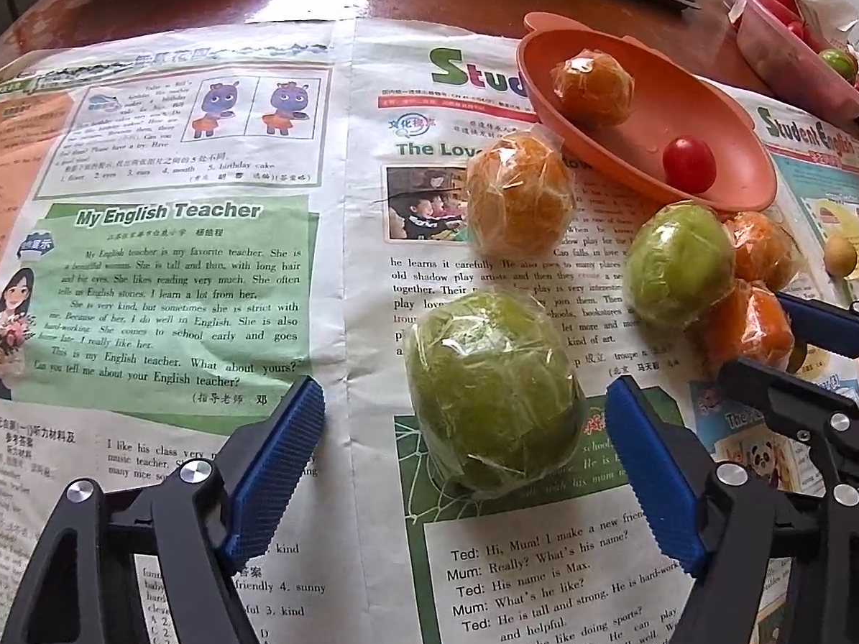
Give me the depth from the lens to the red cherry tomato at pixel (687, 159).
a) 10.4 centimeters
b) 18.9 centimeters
b

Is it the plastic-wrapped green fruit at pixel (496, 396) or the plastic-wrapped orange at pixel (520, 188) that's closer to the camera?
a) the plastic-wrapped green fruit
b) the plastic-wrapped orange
a

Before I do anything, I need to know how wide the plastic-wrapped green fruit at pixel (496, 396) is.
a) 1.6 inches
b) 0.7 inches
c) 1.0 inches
a

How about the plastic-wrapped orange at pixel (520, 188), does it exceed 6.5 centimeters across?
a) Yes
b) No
b

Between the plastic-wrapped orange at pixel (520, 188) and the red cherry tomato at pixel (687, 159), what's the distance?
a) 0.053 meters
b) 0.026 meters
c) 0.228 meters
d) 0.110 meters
d

